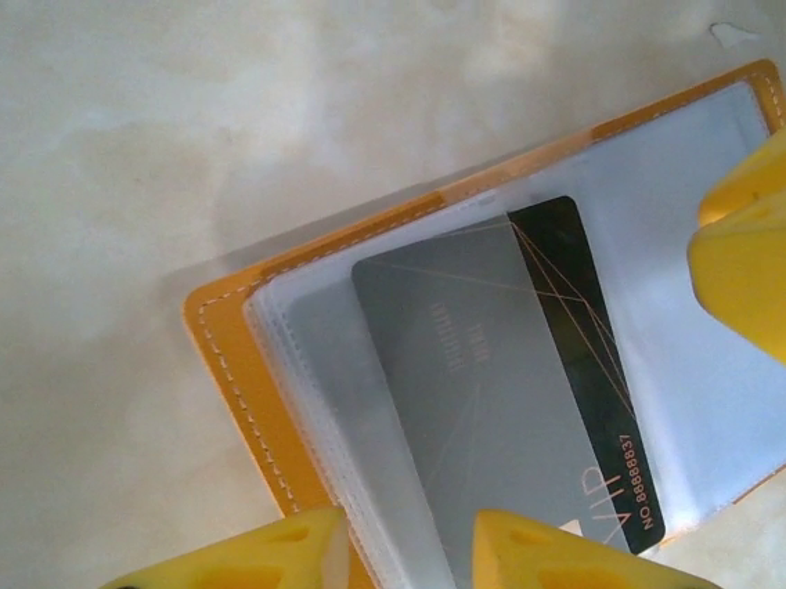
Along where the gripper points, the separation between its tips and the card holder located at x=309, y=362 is 0.024 metres.
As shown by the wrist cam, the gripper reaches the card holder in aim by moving up.
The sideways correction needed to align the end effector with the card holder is 0.020 metres left.
